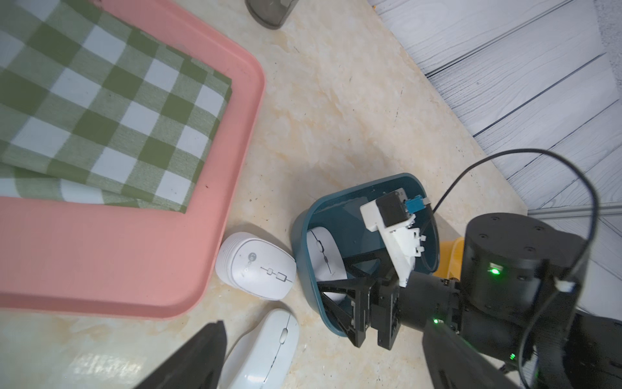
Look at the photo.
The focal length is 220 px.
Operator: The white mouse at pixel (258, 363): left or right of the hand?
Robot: left
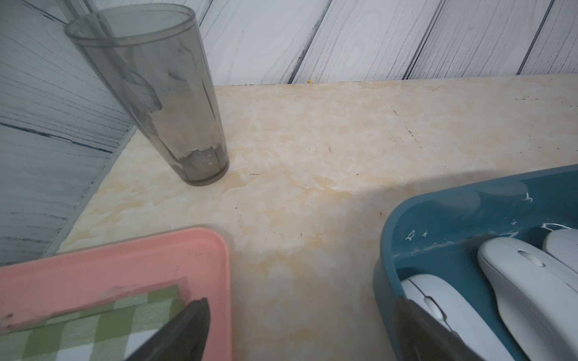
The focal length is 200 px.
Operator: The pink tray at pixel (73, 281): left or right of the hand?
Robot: left
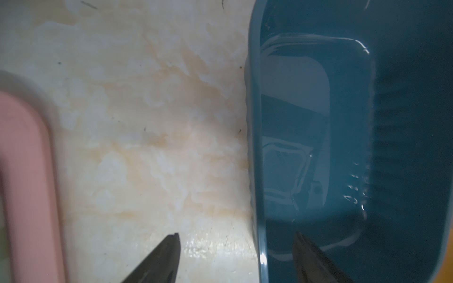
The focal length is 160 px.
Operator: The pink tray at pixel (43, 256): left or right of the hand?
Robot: left
